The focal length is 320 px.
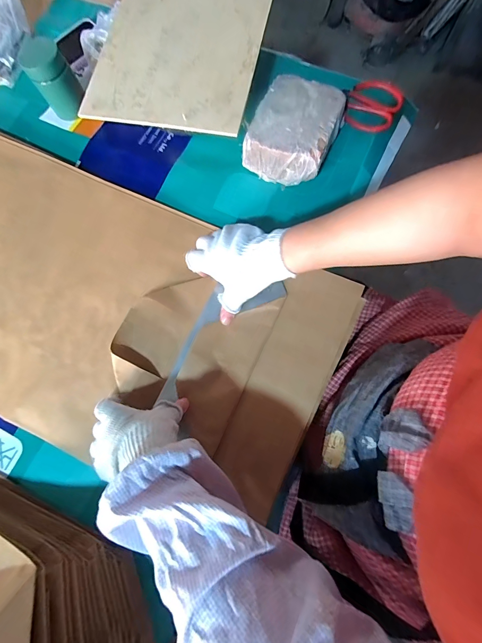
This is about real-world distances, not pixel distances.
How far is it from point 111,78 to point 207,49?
149mm

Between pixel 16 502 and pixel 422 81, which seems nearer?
pixel 16 502

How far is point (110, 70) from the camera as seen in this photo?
477mm

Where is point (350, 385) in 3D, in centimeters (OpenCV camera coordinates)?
(13.8, 8.1, 40.3)

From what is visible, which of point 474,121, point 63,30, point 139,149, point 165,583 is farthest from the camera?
point 474,121

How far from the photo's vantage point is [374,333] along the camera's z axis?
1.560ft

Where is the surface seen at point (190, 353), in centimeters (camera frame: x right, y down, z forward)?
(-6.8, 4.2, 42.7)

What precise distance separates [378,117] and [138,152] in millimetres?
397

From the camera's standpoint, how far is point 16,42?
595 mm

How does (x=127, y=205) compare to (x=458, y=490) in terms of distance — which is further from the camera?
(x=127, y=205)

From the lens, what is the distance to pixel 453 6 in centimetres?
117.1

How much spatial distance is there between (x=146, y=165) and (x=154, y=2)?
0.25 metres

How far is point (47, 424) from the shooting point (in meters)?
0.42

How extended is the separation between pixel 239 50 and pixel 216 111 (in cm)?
11.4

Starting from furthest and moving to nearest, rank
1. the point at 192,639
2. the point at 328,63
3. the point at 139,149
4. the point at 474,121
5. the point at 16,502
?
the point at 328,63
the point at 474,121
the point at 139,149
the point at 16,502
the point at 192,639

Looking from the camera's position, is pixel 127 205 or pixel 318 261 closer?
pixel 318 261

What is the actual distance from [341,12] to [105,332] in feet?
6.21

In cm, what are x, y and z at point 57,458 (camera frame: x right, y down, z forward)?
(-24.1, 17.9, 41.9)

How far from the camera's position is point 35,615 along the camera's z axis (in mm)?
297

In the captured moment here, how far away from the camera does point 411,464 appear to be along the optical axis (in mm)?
256

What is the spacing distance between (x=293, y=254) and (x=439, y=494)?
0.808 ft

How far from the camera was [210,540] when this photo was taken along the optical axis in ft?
0.84

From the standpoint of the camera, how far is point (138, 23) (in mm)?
499
